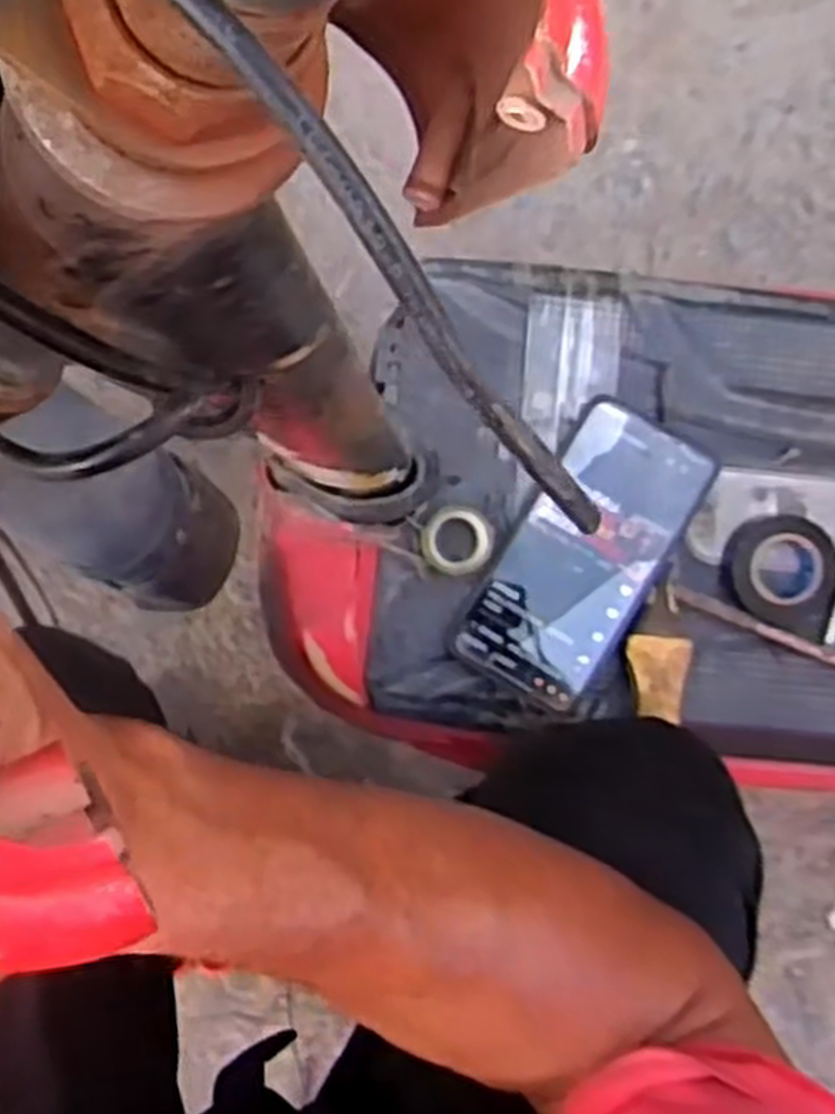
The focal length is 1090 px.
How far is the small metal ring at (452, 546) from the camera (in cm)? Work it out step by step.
Edges: (417, 542), (495, 542)
Physical size across the view ≈ 4.2 cm
Apparent size = 495 - 417 = 78 px
Depth = focal length * physical size / apparent size = 1090 * 4.2 / 78 = 58.7 cm
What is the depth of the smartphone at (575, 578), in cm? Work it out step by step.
Edges: (660, 428), (508, 689)
Physical size across the view ≈ 16.3 cm
Apparent size = sqrt((660 - 508)^2 + (689 - 428)^2) = 302 px
Depth = focal length * physical size / apparent size = 1090 * 16.3 / 302 = 58.8 cm
